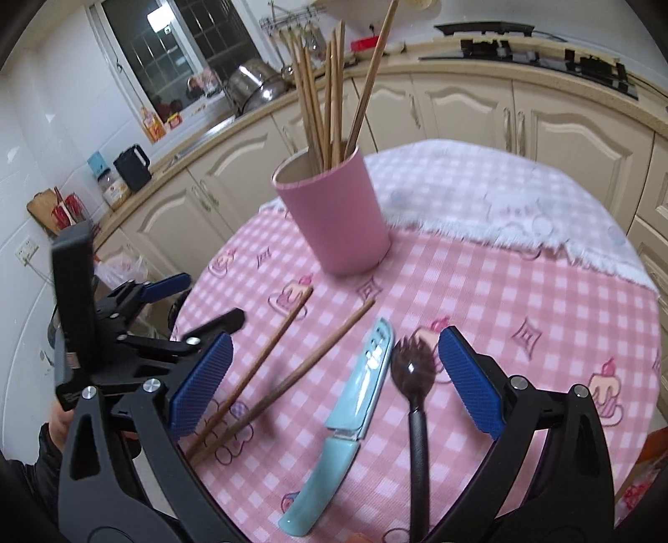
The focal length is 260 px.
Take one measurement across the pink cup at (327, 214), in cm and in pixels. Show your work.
True span ~ 7.5 cm
Endpoints: (296, 225), (376, 197)
Span in the image = sqrt((376 - 296)**2 + (225 - 197)**2) = 85 px
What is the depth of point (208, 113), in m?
1.277
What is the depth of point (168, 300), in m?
1.156
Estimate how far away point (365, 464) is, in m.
0.131
